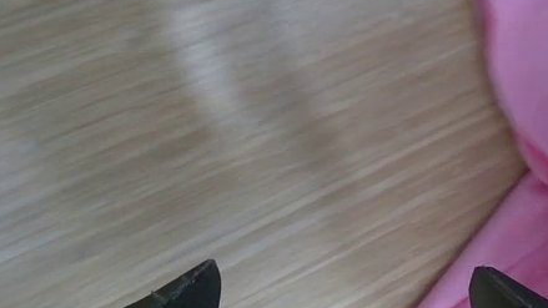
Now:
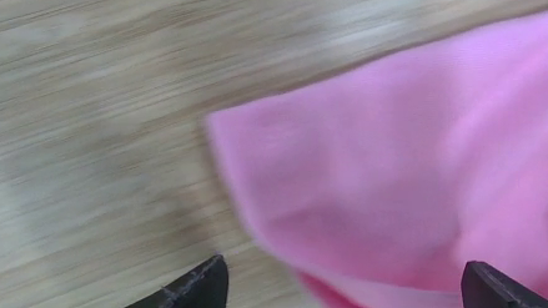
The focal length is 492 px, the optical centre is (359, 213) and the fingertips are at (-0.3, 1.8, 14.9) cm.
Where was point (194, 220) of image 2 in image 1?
[425, 30]
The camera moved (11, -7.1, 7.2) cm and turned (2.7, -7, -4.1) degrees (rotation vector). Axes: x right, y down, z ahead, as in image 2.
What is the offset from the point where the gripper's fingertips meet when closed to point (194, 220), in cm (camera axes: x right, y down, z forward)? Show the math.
Match in image 1: (425, 30)
Lens distortion: small
Without the rotation = (425, 30) rotated by (-2.7, 7, 4.1) degrees = (498, 59)
Parallax in x = 498 − 194 = 304 px
Pixels from centre = 498 − 359 = 139 px
Depth = (focal length × move right − pixels from centre × move ahead) / parallax = (492 × 11 − 139 × 7.2) / 304 = (5412 − 1000.8) / 304 = 4411.2 / 304 = 14.5 cm
Right of the camera = (x − centre x) × depth / focal length = (194 − 359) × 14.5 / 492 = -4.9 cm
Down from the camera = (y − centre y) × depth / focal length = (220 − 213) × 14.5 / 492 = 0.2 cm
From the fingertips = (right, down, depth) − fingertips = (-4.9, 0.2, 14.5) − (-0.3, 1.8, 14.9) = (-4.6, -1.6, -0.4) cm
Would the fingertips close on that exact spot? maybe
